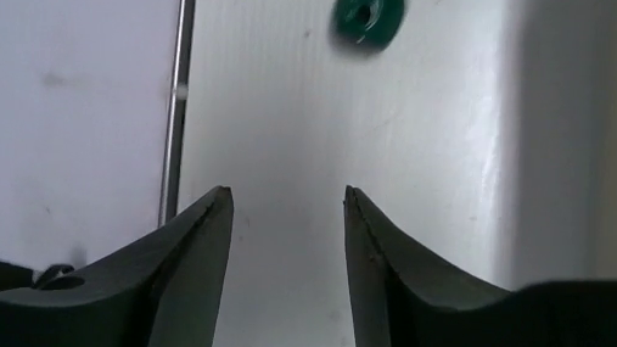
How far is the metal rail near 184,31 beyond where the jaws currently end, along the gripper axis? No need to be exact.
141 millimetres
Which direction, left or right, aligns the end effector with the metal rail near 184,31?
Left
